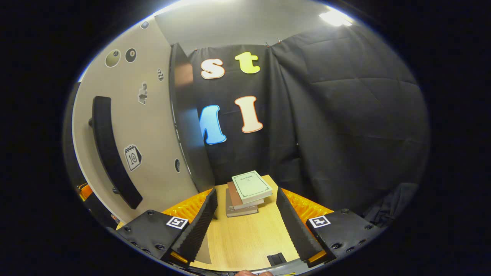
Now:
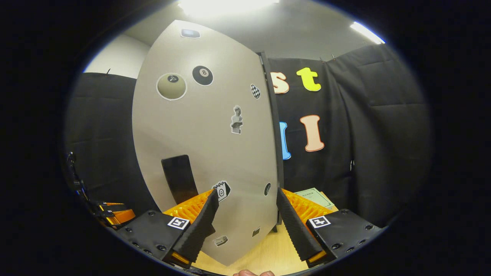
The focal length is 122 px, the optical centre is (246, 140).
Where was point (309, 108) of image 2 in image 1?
[245, 90]
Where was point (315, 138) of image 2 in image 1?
[251, 119]
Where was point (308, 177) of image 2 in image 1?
[249, 160]
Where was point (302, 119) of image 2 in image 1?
[237, 101]
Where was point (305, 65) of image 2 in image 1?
[245, 50]
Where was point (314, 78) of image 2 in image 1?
[254, 61]
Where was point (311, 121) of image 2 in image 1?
[247, 102]
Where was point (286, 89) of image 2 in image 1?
[221, 74]
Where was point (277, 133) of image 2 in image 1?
[174, 112]
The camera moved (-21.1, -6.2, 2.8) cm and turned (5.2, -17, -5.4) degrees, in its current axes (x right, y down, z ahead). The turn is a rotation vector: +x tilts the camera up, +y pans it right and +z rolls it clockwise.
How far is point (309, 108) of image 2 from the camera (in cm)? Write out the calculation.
Match in image 1: (245, 90)
Lens distortion: too large to triangulate
Estimated depth ~ 84.6 cm
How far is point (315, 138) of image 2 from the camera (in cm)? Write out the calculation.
Match in image 1: (251, 119)
Lens distortion: too large to triangulate
Estimated depth ~ 83.8 cm
